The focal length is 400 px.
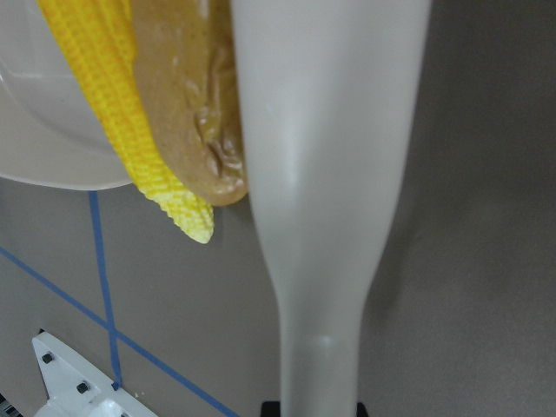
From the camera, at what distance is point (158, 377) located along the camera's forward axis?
34.8 centimetres

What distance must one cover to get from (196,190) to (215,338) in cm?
16.5

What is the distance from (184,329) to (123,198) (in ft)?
0.344

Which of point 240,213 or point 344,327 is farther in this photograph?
point 240,213

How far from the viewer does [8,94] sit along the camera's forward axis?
0.282 metres

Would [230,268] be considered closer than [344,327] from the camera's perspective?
No

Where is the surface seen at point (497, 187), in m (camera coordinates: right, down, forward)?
(0.078, -0.007, 0.143)

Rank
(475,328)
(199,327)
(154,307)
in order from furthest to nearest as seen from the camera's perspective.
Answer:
(154,307) → (199,327) → (475,328)

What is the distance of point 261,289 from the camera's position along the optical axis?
23.3cm

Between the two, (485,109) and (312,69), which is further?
(485,109)

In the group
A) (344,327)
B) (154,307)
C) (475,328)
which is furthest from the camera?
(154,307)

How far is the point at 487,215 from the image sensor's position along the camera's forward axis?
0.148 metres

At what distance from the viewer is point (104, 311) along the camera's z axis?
1.167 feet

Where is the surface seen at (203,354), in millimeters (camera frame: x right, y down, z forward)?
(-55, 108, 294)

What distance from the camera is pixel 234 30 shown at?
111mm

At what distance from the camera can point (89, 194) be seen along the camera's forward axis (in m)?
0.295

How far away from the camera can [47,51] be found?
0.821 feet

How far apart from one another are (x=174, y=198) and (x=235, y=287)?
7.9 cm

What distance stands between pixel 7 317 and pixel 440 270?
22.15 inches

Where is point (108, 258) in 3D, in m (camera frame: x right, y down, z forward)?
(-0.135, 0.040, 0.317)

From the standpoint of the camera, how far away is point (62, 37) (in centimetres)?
15.2

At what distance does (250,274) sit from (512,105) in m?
0.156

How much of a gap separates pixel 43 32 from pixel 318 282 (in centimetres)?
23.9
